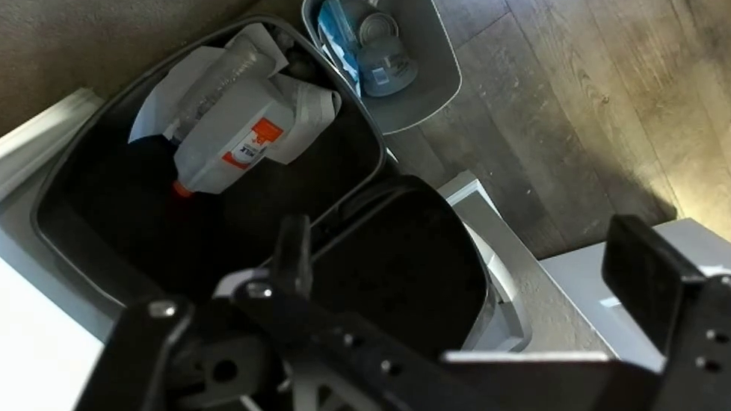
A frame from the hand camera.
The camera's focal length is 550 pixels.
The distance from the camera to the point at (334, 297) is sixty-four centimetres.
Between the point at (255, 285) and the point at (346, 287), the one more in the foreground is the point at (255, 285).
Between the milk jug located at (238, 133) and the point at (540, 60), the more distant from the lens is the point at (540, 60).
